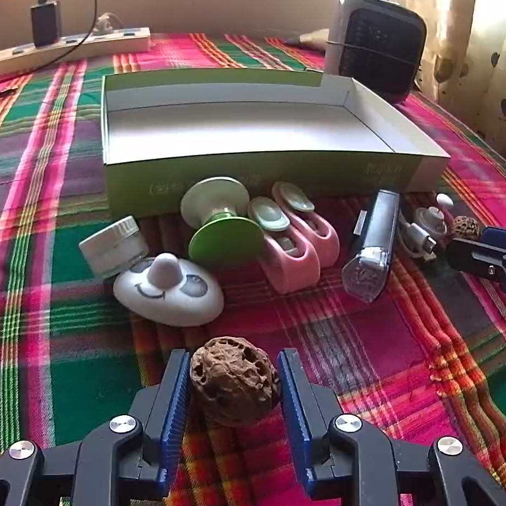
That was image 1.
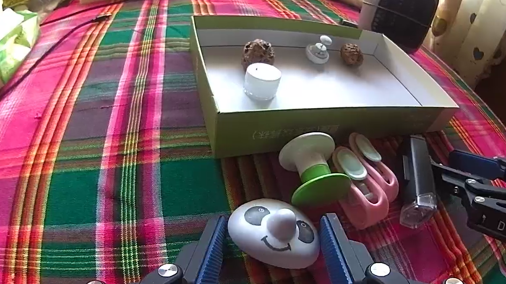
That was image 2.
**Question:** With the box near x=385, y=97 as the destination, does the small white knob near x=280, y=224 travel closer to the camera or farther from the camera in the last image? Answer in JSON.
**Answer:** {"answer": "farther"}

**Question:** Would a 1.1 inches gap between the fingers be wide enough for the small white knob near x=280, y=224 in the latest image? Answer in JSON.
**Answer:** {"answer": true}

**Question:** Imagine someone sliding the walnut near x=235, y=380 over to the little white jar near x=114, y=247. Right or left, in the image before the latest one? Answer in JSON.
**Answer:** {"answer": "left"}

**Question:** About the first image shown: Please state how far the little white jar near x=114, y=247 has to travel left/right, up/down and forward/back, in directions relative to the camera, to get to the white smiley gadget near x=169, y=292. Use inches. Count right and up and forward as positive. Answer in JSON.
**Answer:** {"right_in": 1.0, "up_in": -0.7, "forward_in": -0.3}

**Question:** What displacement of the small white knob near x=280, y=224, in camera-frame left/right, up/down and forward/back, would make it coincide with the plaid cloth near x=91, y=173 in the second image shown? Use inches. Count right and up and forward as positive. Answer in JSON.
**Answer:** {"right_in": -4.4, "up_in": 0.7, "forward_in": 0.8}

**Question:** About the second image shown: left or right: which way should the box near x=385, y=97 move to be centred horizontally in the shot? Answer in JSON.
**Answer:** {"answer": "left"}

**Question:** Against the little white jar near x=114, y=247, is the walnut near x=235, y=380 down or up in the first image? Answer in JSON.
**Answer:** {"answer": "down"}

